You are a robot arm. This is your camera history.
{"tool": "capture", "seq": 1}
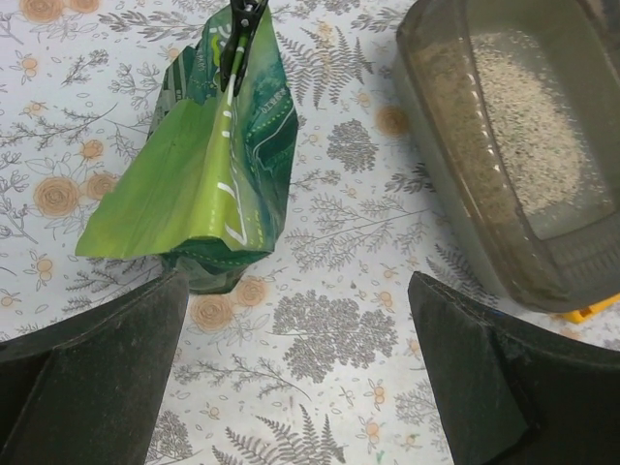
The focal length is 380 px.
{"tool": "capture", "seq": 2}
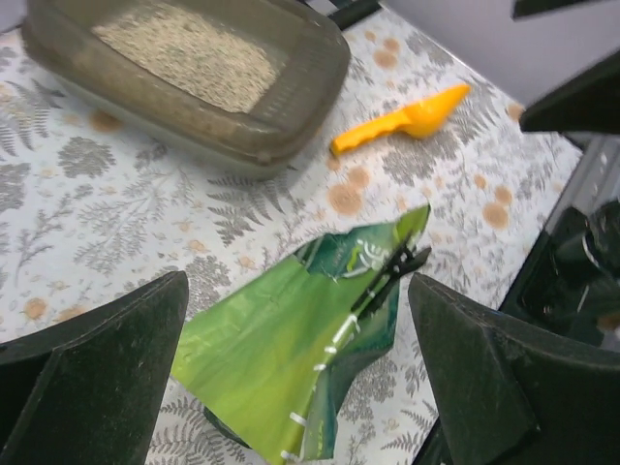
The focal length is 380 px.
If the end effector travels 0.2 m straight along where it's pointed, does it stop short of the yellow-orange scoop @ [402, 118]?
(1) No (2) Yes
2
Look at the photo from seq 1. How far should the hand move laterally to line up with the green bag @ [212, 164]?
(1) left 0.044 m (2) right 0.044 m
1
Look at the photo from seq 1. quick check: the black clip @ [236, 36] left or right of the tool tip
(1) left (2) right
1
